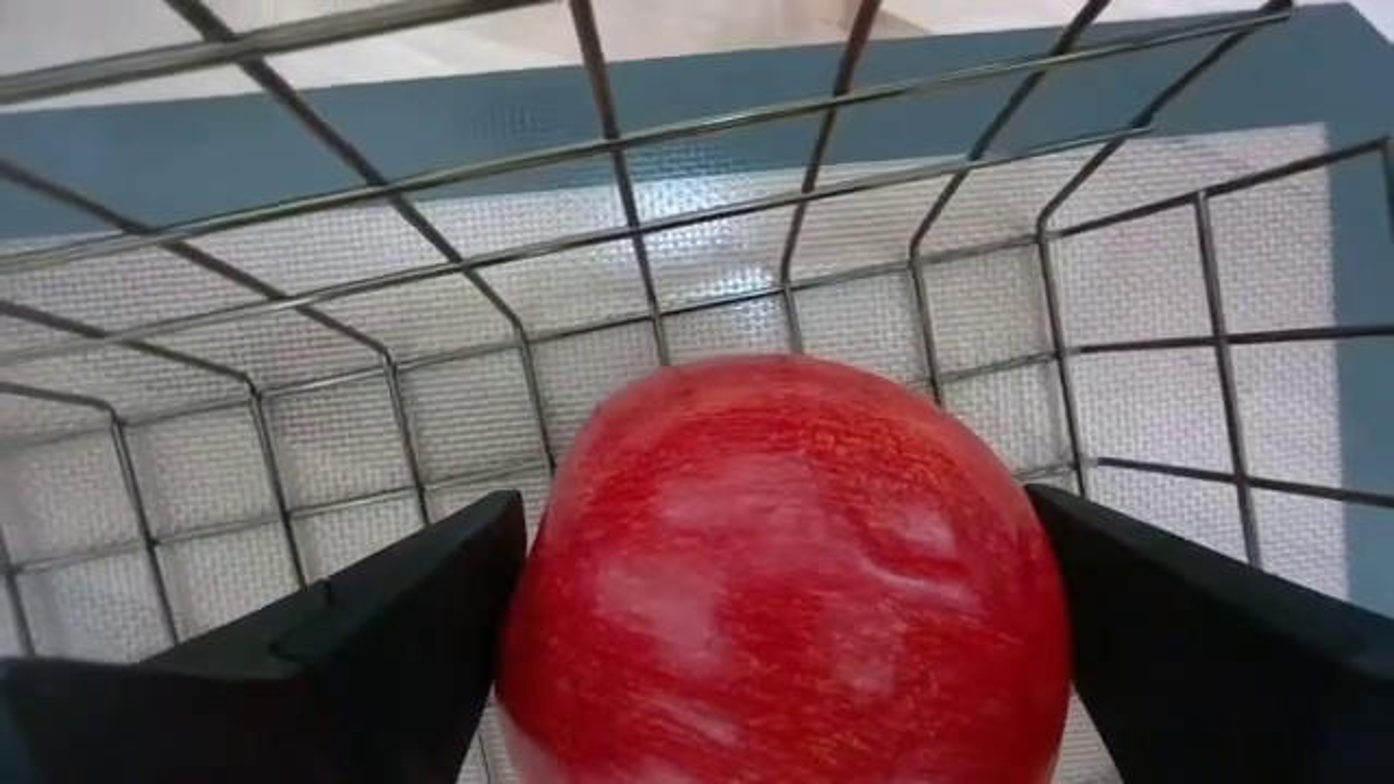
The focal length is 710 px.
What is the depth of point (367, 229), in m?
0.15
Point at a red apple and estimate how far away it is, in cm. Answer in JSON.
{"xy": [787, 617], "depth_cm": 7.2}
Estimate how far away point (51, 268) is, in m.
0.14
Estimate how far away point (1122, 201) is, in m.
0.15
